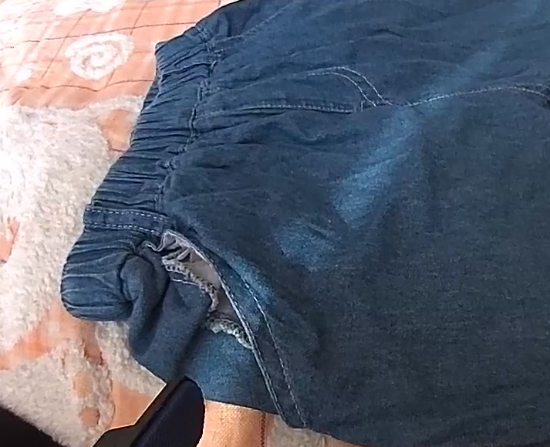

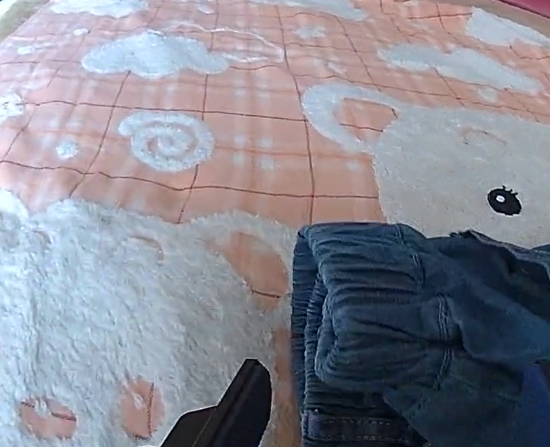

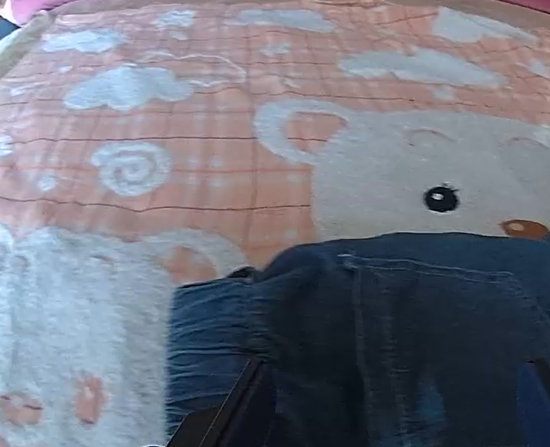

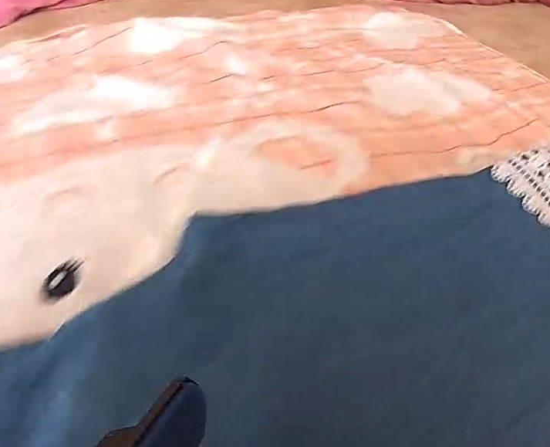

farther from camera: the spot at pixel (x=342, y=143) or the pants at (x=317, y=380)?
spot at pixel (x=342, y=143)
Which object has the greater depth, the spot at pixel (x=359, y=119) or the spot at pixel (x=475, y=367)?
spot at pixel (x=359, y=119)
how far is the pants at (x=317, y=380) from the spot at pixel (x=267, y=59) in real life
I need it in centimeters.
37.4
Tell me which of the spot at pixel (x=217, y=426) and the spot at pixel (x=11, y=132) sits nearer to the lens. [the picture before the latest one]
spot at pixel (x=217, y=426)
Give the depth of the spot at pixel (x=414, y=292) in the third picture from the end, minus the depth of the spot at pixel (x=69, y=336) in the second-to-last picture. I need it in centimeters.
-9.2
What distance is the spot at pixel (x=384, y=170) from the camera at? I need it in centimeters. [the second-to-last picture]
34.6
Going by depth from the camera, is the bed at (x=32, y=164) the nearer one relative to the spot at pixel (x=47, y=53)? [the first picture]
Yes
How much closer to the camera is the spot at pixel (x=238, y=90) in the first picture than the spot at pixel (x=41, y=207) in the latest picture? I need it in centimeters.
8.3
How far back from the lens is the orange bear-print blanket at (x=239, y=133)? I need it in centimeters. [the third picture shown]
38.8
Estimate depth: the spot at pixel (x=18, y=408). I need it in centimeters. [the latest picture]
19.1
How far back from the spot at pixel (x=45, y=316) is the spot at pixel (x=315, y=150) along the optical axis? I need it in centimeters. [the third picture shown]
11.1
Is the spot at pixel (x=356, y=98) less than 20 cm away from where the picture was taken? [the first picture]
No
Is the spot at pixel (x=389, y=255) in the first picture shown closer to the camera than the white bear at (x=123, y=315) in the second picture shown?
Yes
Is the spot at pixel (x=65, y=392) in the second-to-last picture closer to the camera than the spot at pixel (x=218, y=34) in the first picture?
Yes
